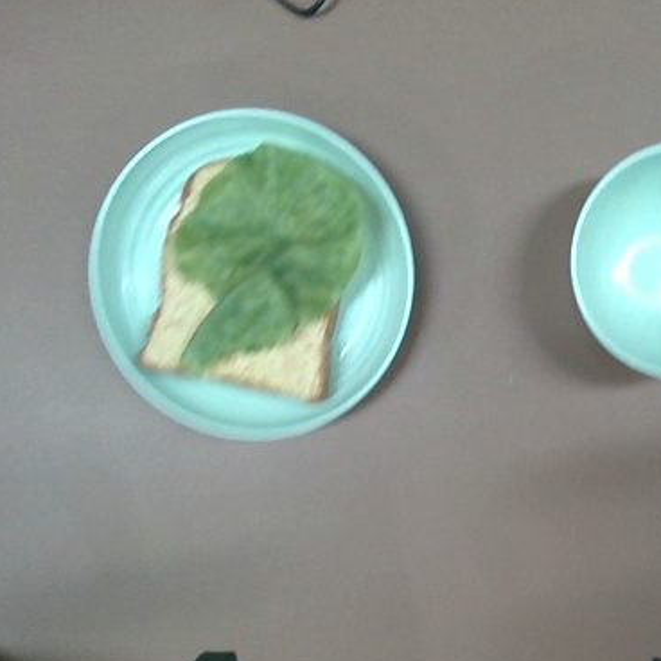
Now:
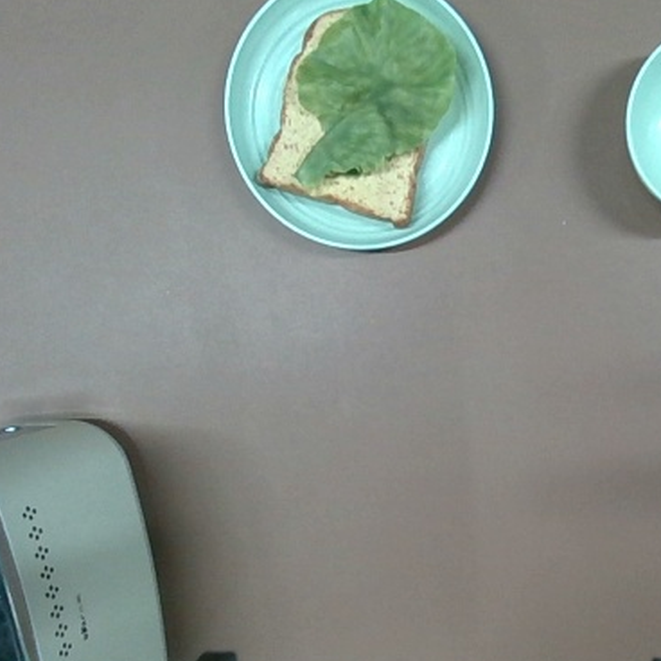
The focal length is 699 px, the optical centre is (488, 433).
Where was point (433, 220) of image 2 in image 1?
[356, 390]
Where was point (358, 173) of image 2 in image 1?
[257, 348]
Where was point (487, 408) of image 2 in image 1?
[438, 601]
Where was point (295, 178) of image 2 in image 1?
[182, 361]
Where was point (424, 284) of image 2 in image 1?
[351, 464]
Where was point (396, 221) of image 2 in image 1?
[309, 397]
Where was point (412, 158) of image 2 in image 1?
[321, 324]
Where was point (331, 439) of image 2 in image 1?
[256, 652]
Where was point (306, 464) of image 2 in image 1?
out of view
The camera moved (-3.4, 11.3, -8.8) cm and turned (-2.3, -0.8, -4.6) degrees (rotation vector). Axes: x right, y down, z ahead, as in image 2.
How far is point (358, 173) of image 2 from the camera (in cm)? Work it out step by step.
Same point in image 1: (257, 348)
Lens distortion: small
Without the rotation = (257, 348) rotated by (2.3, 0.8, 4.6) degrees = (275, 302)
Parallax in y = 302 − 173 = 129 px
Pixels from centre = 302 − 433 = -131 px
Depth = (focal length × move down − pixels from centre × move ahead) / parallax = (699 × 11.3 − (-131) × (-8.8)) / 129 = (7898.7 − 1152.8) / 129 = 6745.9 / 129 = 52.3 cm
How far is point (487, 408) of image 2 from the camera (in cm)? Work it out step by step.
Same point in image 1: (438, 601)
Lens distortion: small
Without the rotation = (438, 601) rotated by (2.3, 0.8, 4.6) degrees = (436, 567)
Parallax in y = 567 − 408 = 159 px
Pixels from centre = 567 − 433 = 134 px
Depth = (focal length × move down − pixels from centre × move ahead) / parallax = (699 × 11.3 − 134 × (-8.8)) / 159 = (7898.7 − (-1179.2)) / 159 = 9077.9 / 159 = 57.1 cm
